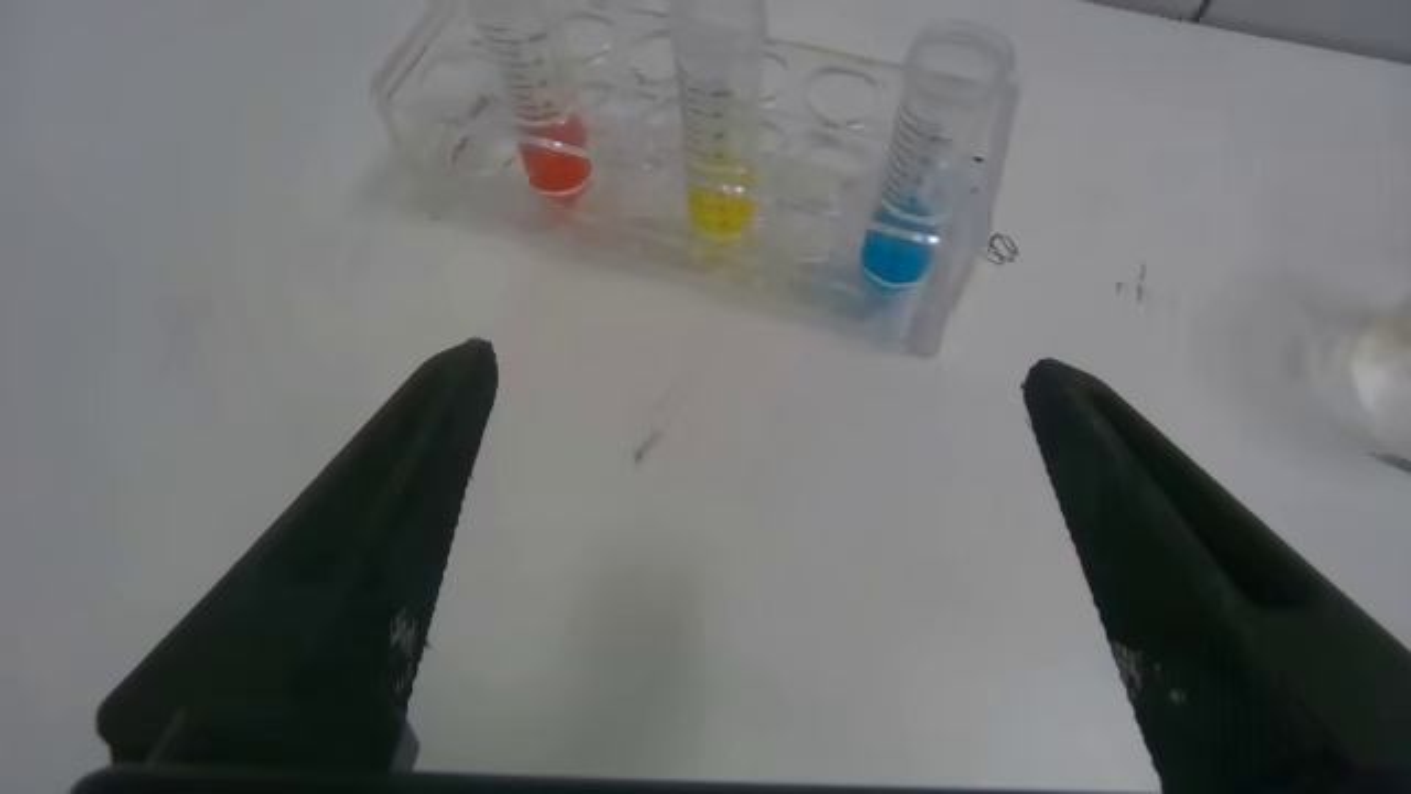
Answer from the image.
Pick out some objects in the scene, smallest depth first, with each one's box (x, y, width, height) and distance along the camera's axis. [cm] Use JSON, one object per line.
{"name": "tube with blue liquid", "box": [860, 22, 154, 269], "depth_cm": 21.0}
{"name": "tube with yellow liquid", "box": [670, 0, 97, 247], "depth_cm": 22.4}
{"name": "tube with red liquid", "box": [472, 0, 121, 205], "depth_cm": 28.2}
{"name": "clear plastic tube rack", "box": [373, 0, 646, 355], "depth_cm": 32.6}

